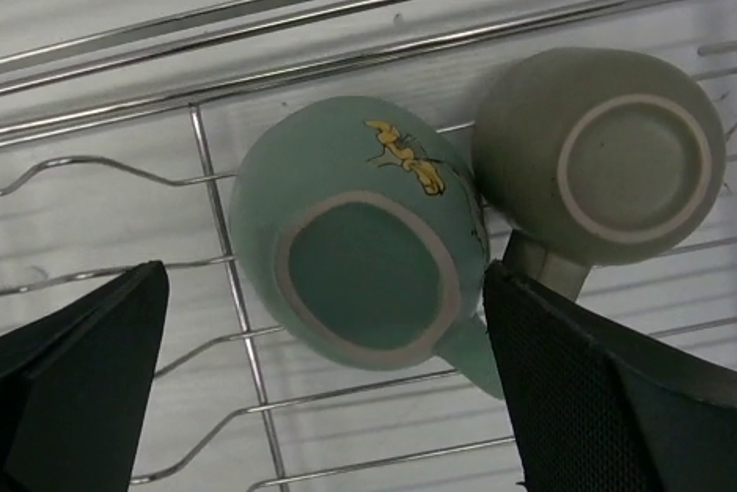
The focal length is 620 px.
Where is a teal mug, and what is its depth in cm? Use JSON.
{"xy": [362, 244], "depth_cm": 15.9}
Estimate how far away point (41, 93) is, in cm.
24.6
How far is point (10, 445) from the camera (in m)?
0.076
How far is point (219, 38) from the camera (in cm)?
23.9
